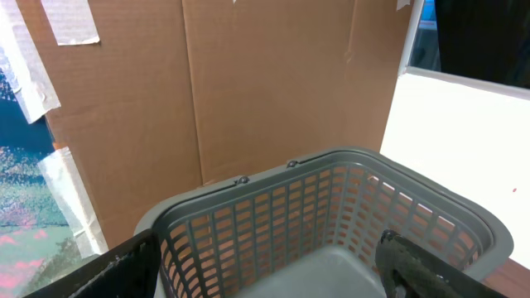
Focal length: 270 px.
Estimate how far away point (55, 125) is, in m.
0.37
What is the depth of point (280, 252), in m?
0.51
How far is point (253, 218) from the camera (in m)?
0.45
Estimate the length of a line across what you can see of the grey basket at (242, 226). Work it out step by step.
Actual size ≈ 46.8 cm
Edge pixels: (136, 231), (484, 209)
Size in the image = √((484 - 136)² + (231 - 209)²) = 349 px
